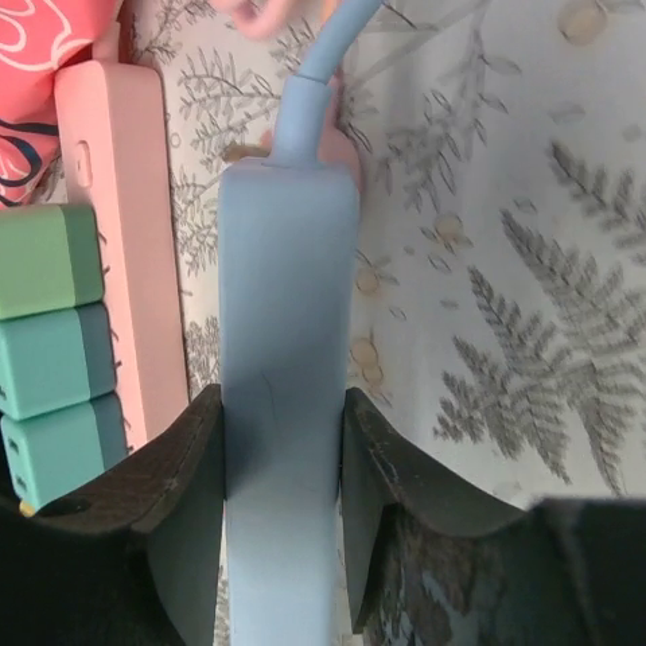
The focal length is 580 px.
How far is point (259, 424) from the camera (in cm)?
12.7
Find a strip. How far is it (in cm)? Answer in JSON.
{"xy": [284, 337], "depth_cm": 12.0}
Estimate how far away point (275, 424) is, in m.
0.127
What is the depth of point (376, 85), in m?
0.166
